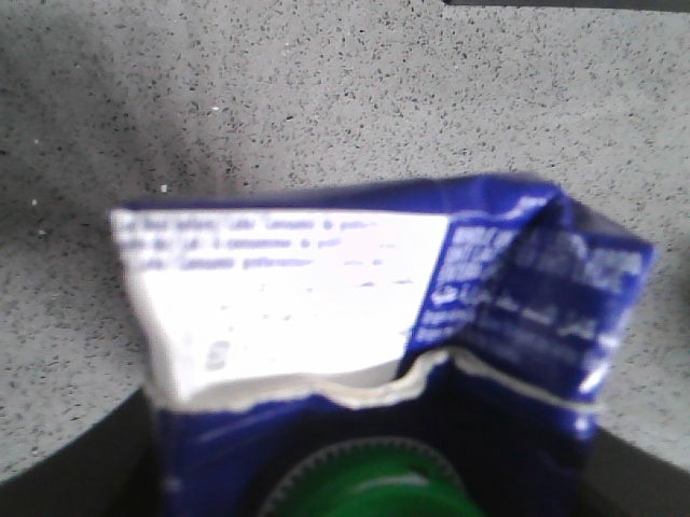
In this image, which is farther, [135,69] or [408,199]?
[135,69]

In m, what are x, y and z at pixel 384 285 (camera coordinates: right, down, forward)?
(0.005, 0.007, 0.070)

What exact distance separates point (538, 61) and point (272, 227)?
31.0 cm

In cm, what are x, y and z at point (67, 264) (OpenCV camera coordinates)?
(-13.0, 1.4, 24.8)

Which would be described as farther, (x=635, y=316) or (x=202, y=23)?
(x=635, y=316)

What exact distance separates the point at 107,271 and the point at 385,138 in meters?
0.159

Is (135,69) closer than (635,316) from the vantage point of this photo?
Yes

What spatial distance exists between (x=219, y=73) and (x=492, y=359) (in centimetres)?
24.3

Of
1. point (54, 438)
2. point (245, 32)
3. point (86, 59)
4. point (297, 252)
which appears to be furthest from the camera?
point (245, 32)

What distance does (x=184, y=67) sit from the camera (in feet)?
0.904

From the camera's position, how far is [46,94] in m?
0.258

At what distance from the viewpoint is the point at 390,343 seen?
0.074 meters

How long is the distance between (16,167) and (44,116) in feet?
0.091

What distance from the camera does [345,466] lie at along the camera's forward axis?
0.069 m

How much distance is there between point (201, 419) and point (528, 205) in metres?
0.051

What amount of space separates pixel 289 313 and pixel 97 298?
21.4cm

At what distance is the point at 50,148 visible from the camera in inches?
10.03

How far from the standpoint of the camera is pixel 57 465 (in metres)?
0.069

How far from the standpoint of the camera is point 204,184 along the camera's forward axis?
269 mm

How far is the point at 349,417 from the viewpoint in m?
0.074

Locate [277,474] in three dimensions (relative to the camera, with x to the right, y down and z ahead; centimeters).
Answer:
(-0.9, 3.2, 7.2)

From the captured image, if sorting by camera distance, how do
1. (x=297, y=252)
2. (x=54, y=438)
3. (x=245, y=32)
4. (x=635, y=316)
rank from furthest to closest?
(x=635, y=316), (x=245, y=32), (x=54, y=438), (x=297, y=252)

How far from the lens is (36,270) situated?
24.5 cm
